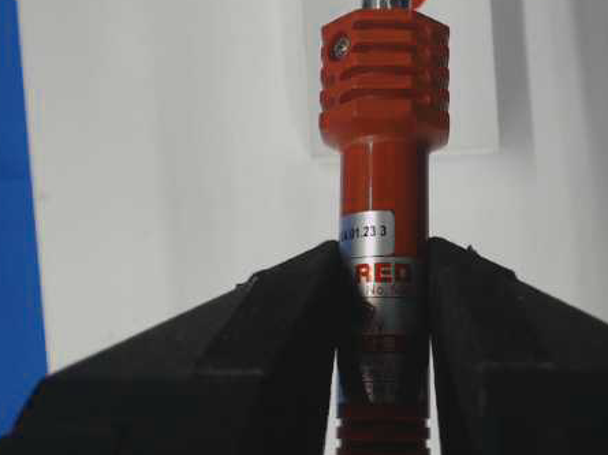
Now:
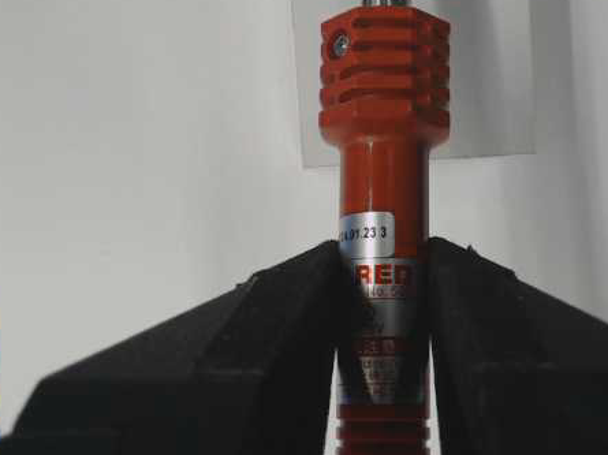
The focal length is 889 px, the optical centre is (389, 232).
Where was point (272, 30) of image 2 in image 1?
[295, 57]
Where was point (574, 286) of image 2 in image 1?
[544, 270]
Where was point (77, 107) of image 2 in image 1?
[132, 118]
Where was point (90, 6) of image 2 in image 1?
[146, 37]
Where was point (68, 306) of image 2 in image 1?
[118, 284]
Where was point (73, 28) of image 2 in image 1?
[131, 54]
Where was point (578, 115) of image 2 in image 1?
[545, 128]
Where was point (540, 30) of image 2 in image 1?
[513, 60]
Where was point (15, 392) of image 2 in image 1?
[70, 358]
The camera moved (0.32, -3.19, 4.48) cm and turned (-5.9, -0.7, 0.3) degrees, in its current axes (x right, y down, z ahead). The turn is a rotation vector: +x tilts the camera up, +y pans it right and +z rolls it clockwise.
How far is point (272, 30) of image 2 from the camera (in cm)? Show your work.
Match in image 1: (295, 57)
Lens distortion: small
Corrected for the turn = (295, 57) rotated by (5.9, 0.7, -0.3) degrees = (302, -40)
Disparity in y = -40 − 30 = -70 px
Pixels from centre = -40 − 232 = -272 px
Depth = (focal length × move down − pixels from centre × move ahead) / disparity = (889 × (-3.19) − (-272) × 4.48) / (-70) = (-2835.91 − (-1218.56)) / (-70) = -1617.35 / (-70) = 23.1 cm
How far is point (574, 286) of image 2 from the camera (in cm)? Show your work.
Match in image 1: (544, 270)
Lens distortion: small
Corrected for the turn = (544, 270) rotated by (5.9, 0.7, -0.3) degrees = (555, 178)
Disparity in y = 178 − 286 = -108 px
Pixels from centre = 178 − 232 = -54 px
Depth = (focal length × move down − pixels from centre × move ahead) / disparity = (889 × (-3.19) − (-54) × 4.48) / (-108) = (-2835.91 − (-241.92)) / (-108) = -2593.99 / (-108) = 24.0 cm
